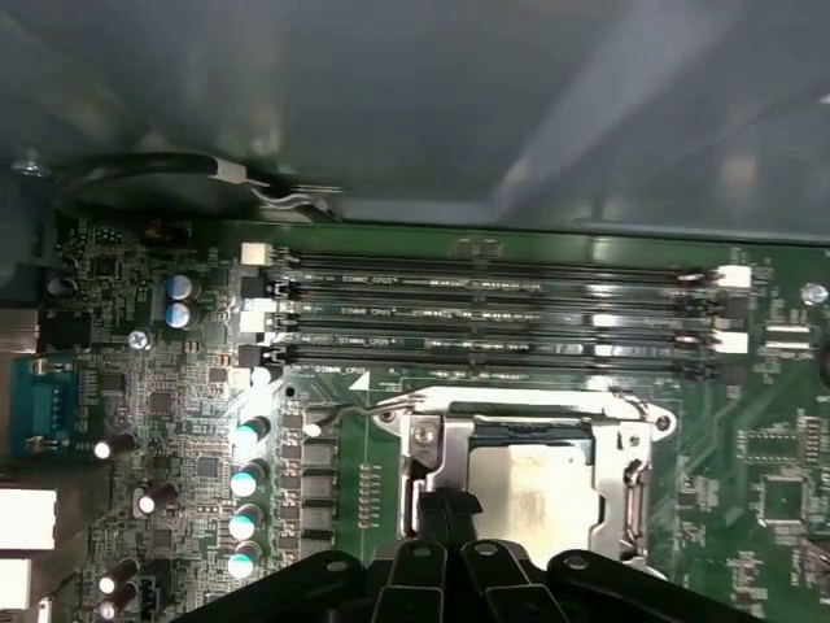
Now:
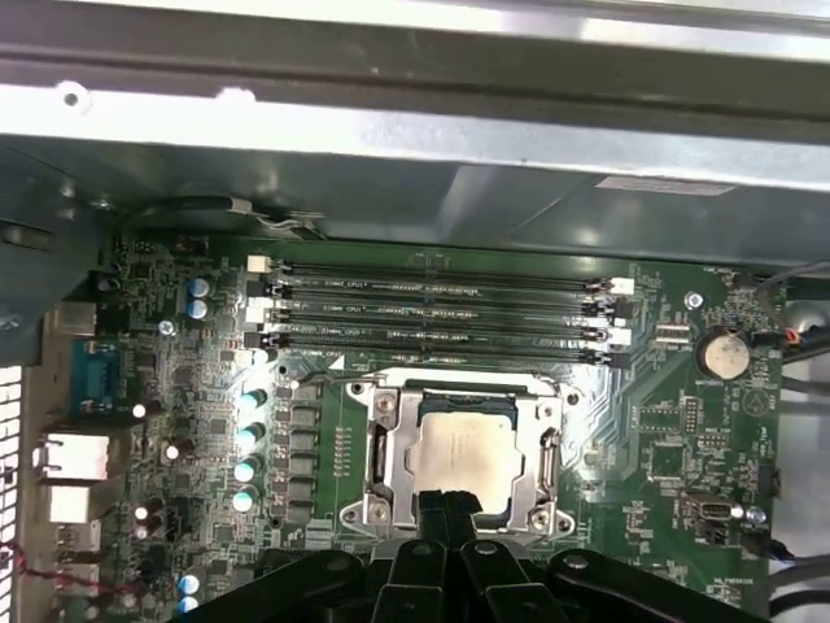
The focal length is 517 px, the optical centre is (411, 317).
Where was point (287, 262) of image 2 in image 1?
[293, 252]
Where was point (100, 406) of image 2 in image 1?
[53, 444]
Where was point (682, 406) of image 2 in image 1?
[801, 430]
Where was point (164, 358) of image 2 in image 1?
[135, 380]
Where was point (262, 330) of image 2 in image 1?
[263, 341]
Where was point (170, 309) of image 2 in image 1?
[143, 316]
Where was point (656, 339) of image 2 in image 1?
[767, 344]
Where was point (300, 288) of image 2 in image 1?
[311, 286]
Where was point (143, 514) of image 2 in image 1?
[109, 587]
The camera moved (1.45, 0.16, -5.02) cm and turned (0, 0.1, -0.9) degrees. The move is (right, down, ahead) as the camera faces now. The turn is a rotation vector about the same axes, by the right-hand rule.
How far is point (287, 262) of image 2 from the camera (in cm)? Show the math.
In image 1: (293, 252)
Lens distortion: small
With the camera's turn undone = (293, 252) rotated by (0, -0.1, 0.9) degrees = (293, 250)
Disparity in y = 250 - 262 = -12 px
Pixels from centre = 250 - 317 = -67 px
Depth = (focal length * move down - pixels from centre * move ahead) / disparity = (517 * 0.16 - (-67) * (-5.02)) / (-12) = (82.72 - 336.34) / (-12) = -253.62 / (-12) = 21.1 cm
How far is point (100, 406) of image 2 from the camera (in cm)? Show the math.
In image 1: (53, 444)
Lens distortion: small
With the camera's turn undone = (53, 444) rotated by (0, -0.1, 0.9) degrees = (50, 439)
Disparity in x = 50 - 100 = -50 px
Pixels from centre = 50 - 411 = -361 px
Depth = (focal length * move right - pixels from centre * move ahead) / disparity = (517 * 1.45 - (-361) * (-5.02)) / (-50) = (749.65 - 1812.22) / (-50) = -1062.57 / (-50) = 21.3 cm
